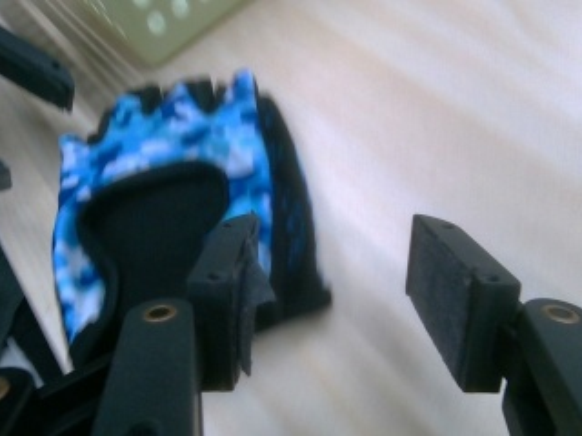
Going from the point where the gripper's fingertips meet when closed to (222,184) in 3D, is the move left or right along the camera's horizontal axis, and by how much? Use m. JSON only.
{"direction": "left", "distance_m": 0.034}

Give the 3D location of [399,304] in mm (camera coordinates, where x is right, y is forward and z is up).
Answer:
(38, 139, -31)

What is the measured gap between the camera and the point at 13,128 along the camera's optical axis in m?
0.218

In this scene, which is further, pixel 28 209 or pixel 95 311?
pixel 28 209

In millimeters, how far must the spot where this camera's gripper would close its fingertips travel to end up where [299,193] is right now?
50

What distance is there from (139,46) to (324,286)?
15.4cm

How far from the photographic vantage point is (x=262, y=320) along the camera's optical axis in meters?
0.130

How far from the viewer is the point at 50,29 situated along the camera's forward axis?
25.1 cm

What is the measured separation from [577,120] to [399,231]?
0.282 ft

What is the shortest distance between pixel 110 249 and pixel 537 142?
16.4 cm

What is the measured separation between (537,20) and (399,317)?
15.4 cm

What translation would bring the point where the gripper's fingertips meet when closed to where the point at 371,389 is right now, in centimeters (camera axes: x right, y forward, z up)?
(1.6, 1.7, -5.0)

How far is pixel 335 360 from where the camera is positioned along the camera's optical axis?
0.135 metres

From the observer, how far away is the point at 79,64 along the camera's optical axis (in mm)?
230

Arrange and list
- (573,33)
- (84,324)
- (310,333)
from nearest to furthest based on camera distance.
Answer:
1. (84,324)
2. (310,333)
3. (573,33)

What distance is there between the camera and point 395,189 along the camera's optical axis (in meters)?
0.158

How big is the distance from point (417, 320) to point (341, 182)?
6.2 centimetres

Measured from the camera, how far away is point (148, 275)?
119 mm

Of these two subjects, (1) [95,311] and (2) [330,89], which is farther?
(2) [330,89]

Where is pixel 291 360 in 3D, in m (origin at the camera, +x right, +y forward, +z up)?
(0.000, 0.138, -0.050)

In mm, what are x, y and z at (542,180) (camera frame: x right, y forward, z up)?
(96, 148, 14)

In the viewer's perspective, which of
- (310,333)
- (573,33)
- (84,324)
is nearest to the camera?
(84,324)

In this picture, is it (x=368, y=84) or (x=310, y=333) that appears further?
(x=368, y=84)

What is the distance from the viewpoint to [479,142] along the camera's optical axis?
0.160 metres

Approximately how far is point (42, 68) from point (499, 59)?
0.199 meters

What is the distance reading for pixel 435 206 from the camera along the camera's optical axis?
15.2cm

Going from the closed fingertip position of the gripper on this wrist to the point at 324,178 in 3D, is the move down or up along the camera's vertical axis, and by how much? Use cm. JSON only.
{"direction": "up", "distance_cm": 2.3}
